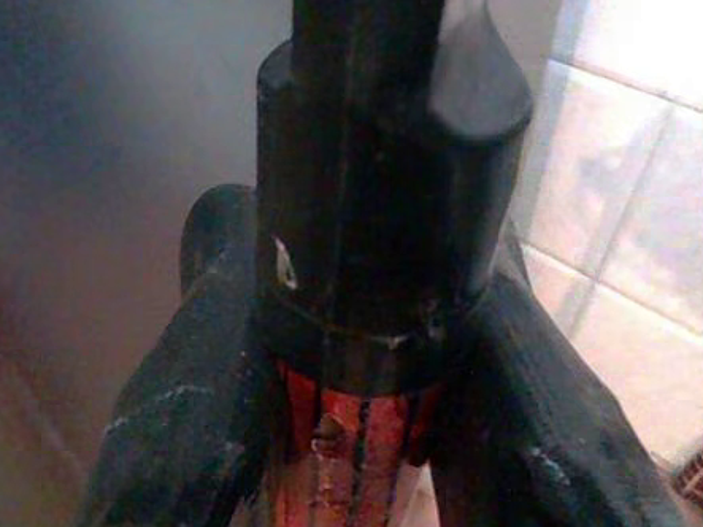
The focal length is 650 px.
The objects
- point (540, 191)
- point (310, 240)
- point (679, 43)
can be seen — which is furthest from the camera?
point (540, 191)

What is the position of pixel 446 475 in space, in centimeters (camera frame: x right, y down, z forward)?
(1.0, 2.4, 7.4)

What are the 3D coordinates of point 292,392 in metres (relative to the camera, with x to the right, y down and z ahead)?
(-0.007, 0.014, 0.070)

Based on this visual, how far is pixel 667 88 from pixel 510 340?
0.515m

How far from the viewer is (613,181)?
594 millimetres

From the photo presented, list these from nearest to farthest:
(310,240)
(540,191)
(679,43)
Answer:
(310,240), (679,43), (540,191)

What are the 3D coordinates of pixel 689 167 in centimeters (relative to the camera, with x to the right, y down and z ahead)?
(27.5, -7.9, 54.0)

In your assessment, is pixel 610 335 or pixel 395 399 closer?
pixel 395 399

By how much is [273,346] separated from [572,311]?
0.724 metres

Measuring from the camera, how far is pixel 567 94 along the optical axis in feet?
1.849

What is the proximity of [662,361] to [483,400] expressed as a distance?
28.10 inches

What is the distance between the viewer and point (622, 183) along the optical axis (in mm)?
590

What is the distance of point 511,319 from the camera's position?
0.070m

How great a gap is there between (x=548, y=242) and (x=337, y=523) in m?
0.646

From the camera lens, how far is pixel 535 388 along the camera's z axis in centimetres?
6.4

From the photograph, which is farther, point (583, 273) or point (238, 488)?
point (583, 273)

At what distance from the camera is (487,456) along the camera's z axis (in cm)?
6.5

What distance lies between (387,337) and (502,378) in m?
0.013

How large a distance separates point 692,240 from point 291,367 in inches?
23.59

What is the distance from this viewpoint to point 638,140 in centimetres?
55.2

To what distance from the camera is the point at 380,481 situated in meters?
0.078

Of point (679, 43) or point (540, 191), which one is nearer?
point (679, 43)

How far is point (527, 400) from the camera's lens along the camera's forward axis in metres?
0.064
